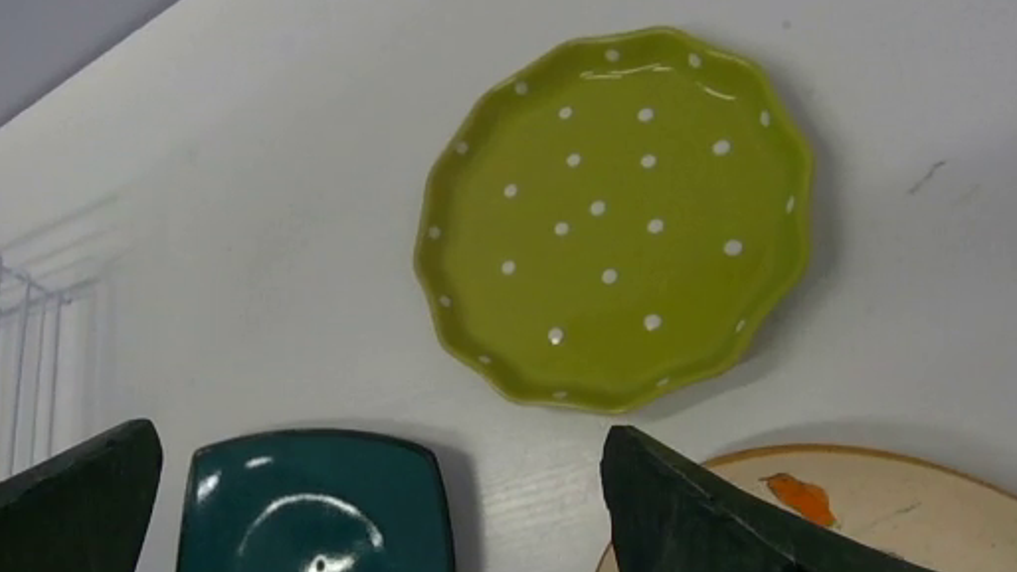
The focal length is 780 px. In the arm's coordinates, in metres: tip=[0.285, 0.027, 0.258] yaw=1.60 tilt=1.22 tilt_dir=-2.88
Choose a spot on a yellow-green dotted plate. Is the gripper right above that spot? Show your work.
Yellow-green dotted plate: pixel (612, 238)
Where the gripper would land: (681, 511)
Offset right in the picture ≈ -0.020 m
Offset up in the picture ≈ 0.133 m
Picture right, in the arm's axes = (cos(yaw), sin(yaw)) = (cos(1.60), sin(1.60)) = (-0.029, 1.000)
Picture up, in the arm's axes = (-sin(yaw), cos(yaw)) = (-1.000, -0.029)
Move = offset right · picture right + offset up · picture up = -0.020 · (-0.029, 1.000) + 0.133 · (-1.000, -0.029) = (-0.132, -0.024) m
New position = tip + move = (0.285, 0.027) + (-0.132, -0.024) = (0.153, 0.003) m
Length of the move = √((-0.132)² + (-0.024)²) = 0.134 m
Lined up (within 0.02 m)? 0.134 ≥ 0.02, so no
